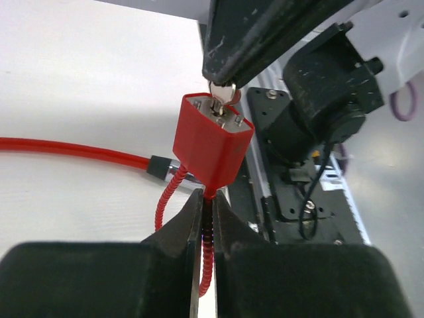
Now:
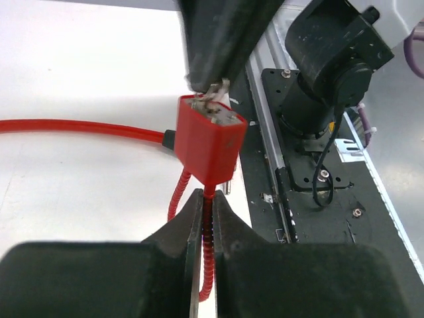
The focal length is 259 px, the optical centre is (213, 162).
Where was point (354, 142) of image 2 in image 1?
[333, 168]
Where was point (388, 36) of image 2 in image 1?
[387, 87]
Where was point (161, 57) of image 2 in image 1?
[141, 65]
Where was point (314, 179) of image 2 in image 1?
[301, 211]
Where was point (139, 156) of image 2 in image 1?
[120, 184]
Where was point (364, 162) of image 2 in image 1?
[342, 190]
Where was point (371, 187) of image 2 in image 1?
[349, 215]
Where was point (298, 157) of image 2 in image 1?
[284, 186]
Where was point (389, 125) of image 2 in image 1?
[363, 151]
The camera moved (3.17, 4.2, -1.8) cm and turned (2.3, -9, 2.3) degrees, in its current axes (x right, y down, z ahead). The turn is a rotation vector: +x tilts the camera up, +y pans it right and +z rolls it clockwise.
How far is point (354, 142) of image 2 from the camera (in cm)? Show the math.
Match in image 1: (333, 168)
Lens distortion: small
Without the rotation = (333, 168) rotated by (-2.3, 9, -2.3) degrees = (387, 173)
Parallax in x = 387 - 354 = 33 px
Pixels from centre = 387 - 213 = 174 px
Depth = (focal length × move right - pixels from centre × move ahead) / parallax = (259 × 3.17 - 174 × (-1.8)) / 33 = (821.03 - (-313.2)) / 33 = 1134.23 / 33 = 34.4 cm
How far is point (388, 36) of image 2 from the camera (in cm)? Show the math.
Match in image 1: (387, 87)
Lens distortion: small
Without the rotation = (387, 87) rotated by (-2.3, 9, -2.3) degrees = (447, 81)
Parallax in x = 447 - 388 = 59 px
Pixels from centre = 447 - 213 = 234 px
Depth = (focal length × move right - pixels from centre × move ahead) / parallax = (259 × 3.17 - 234 × (-1.8)) / 59 = (821.03 - (-421.2)) / 59 = 1242.23 / 59 = 21.1 cm
